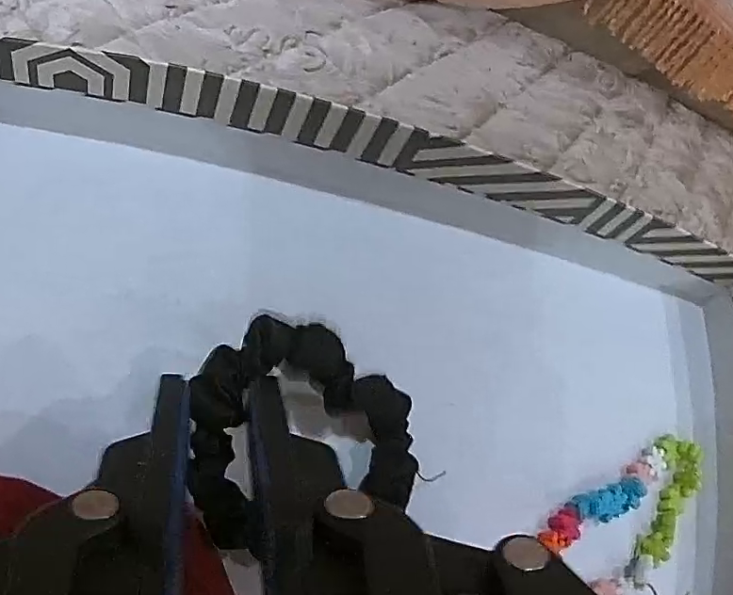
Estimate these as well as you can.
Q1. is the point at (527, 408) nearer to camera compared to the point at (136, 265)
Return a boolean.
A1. False

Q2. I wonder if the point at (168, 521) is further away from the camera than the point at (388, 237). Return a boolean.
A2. False

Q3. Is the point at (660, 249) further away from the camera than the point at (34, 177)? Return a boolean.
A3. True

